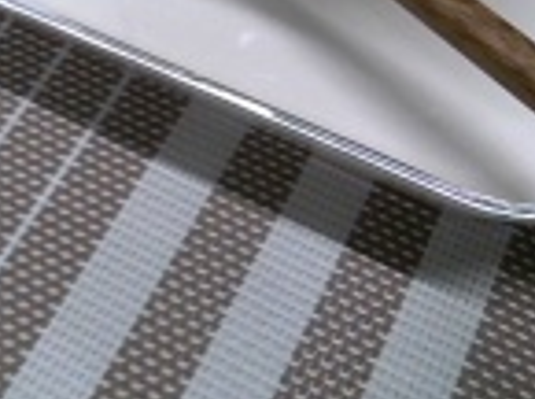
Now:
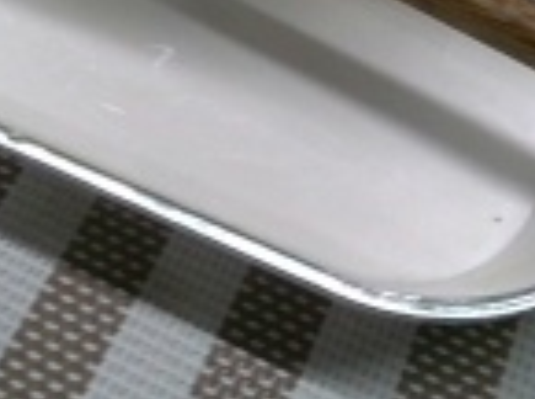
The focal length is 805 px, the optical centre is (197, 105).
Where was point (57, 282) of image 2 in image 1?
[214, 201]
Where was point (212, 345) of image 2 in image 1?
[341, 252]
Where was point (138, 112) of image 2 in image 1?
[274, 69]
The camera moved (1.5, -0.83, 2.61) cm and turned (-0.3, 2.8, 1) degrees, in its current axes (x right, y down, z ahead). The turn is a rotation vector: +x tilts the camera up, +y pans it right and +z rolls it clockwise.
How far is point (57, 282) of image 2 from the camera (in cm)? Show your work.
Same point in image 1: (214, 201)
Lens distortion: small
Corrected for the turn = (214, 201) rotated by (0.3, -2.8, -1) degrees = (176, 197)
Disparity in x = 176 - 57 = 119 px
Pixels from centre = 176 - 197 = -21 px
Depth = (focal length * move right - pixels from centre * move ahead) / disparity = (805 * 1.5 - (-21) * 2.61) / 119 = (1207.5 - (-54.81)) / 119 = 1262.31 / 119 = 10.6 cm
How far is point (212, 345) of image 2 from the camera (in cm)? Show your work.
Same point in image 1: (341, 252)
Lens distortion: small
Corrected for the turn = (341, 252) rotated by (0.3, -2.8, -1) degrees = (303, 244)
Disparity in y = 244 - 345 = -101 px
Pixels from centre = 244 - 105 = 139 px
Depth = (focal length * move down - pixels from centre * move ahead) / disparity = (805 * (-0.83) - 139 * 2.61) / (-101) = (-668.15 - 362.79) / (-101) = -1030.94 / (-101) = 10.2 cm
